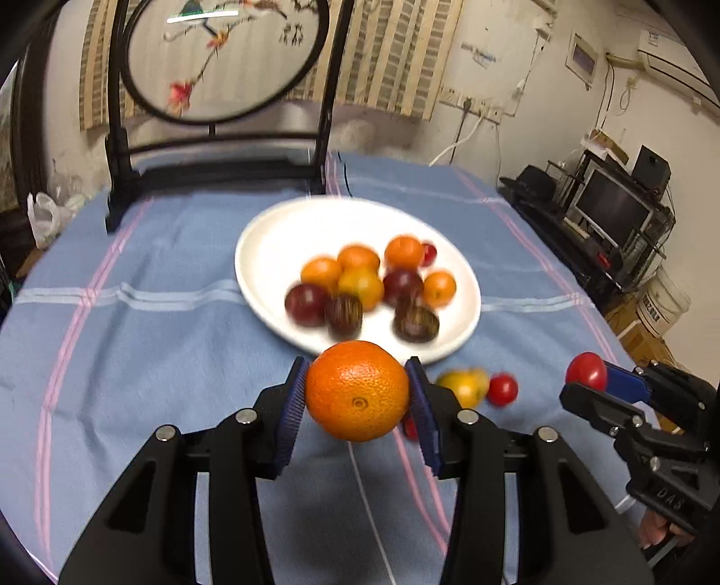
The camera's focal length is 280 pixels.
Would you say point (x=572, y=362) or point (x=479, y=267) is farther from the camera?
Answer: Point (x=479, y=267)
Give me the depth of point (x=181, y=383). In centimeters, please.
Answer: 17.6 centimetres
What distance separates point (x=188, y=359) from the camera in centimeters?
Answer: 19.2 centimetres
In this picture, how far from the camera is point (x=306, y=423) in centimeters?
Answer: 18.1 centimetres
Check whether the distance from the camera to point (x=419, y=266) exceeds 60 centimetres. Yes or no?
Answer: No
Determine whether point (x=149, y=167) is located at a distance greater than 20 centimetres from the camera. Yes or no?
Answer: Yes
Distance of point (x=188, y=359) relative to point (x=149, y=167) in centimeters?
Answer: 34.7 centimetres
